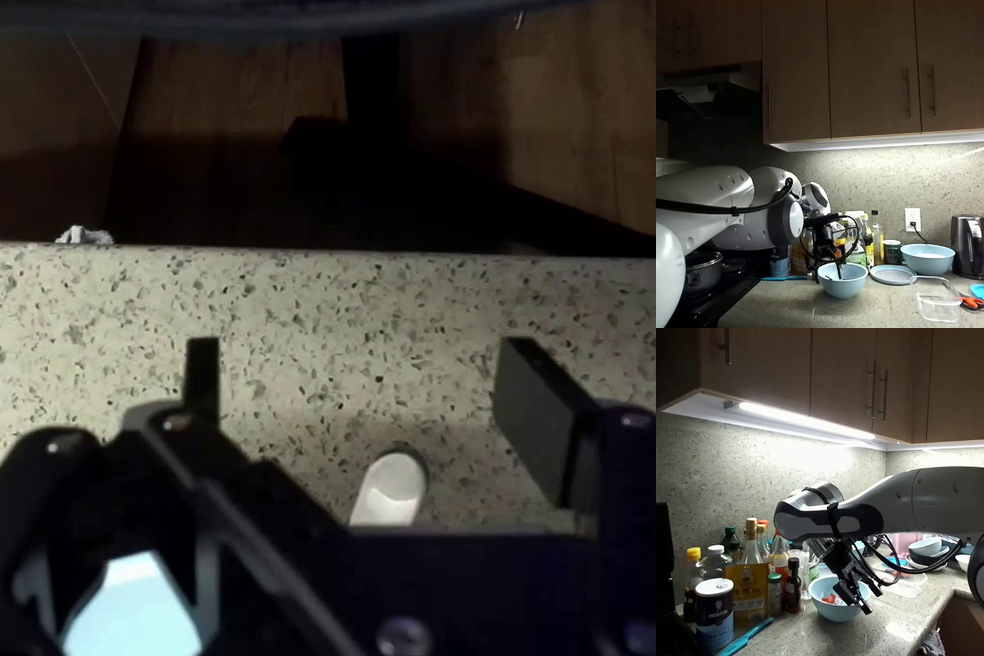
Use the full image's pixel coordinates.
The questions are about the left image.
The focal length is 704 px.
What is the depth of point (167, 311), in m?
0.29
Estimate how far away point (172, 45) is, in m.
1.43
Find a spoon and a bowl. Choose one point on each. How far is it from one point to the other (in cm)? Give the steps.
Spoon: pixel (391, 488), depth ~ 23.5 cm
Bowl: pixel (136, 613), depth ~ 23.4 cm
Difference in the image plane ~ 9.4 cm
Depth difference = 23.5 - 23.4 = 0.1 cm
Distance = sqrt(difference in the image plane**2 + depth difference**2) = sqrt(9.4**2 + 0.1**2) = 9.4 cm
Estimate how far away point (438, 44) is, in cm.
133.0
